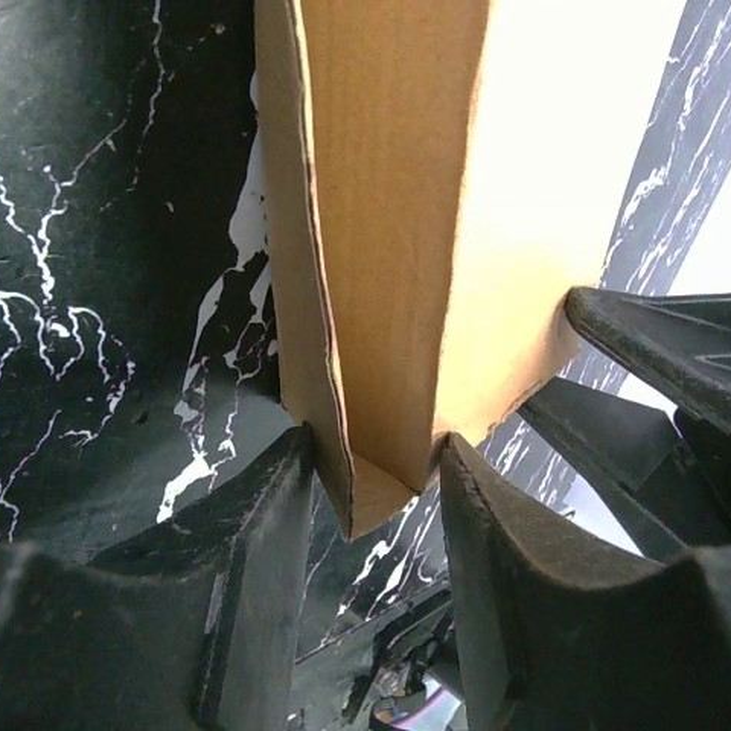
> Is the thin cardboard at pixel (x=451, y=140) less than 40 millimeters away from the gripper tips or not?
No
